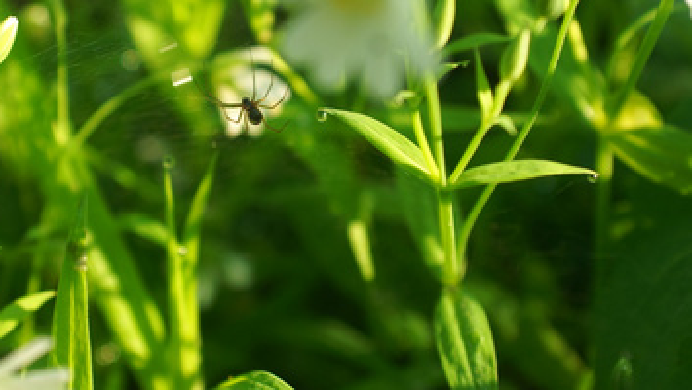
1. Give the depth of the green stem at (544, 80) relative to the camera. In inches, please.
7.4 inches.
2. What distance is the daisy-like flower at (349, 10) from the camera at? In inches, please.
6.6 inches.
